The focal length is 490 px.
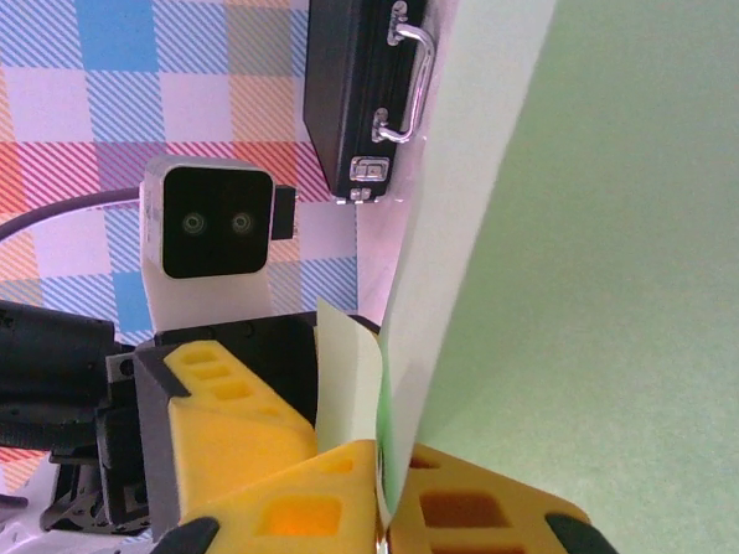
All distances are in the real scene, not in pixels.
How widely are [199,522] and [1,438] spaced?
210 millimetres

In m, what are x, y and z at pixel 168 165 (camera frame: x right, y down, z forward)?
(-0.072, -0.040, 0.173)

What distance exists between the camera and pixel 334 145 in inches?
19.85

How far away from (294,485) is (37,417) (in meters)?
0.196

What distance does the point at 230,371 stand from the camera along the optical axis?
0.142 meters

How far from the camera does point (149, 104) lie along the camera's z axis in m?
0.635

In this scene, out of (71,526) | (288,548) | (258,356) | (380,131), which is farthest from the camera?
(380,131)

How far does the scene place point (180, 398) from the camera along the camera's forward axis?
0.122 meters

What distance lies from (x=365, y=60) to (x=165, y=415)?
39.5 centimetres

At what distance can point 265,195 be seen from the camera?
0.192 metres

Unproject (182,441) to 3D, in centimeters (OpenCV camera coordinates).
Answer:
(-4.4, 3.9, 11.5)

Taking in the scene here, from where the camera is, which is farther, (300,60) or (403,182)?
(300,60)

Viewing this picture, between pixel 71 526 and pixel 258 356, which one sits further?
pixel 71 526

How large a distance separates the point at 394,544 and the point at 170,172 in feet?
0.495

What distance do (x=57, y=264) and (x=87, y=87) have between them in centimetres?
23.2

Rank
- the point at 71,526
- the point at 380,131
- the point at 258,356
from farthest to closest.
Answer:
the point at 380,131 → the point at 71,526 → the point at 258,356

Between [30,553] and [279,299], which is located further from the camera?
[279,299]

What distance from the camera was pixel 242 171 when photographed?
184 millimetres

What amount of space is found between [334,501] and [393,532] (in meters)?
0.012

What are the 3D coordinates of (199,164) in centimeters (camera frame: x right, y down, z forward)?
(-6.2, -4.1, 17.7)

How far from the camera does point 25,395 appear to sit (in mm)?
207

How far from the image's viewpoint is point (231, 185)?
0.602ft

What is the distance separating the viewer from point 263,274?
0.665 ft
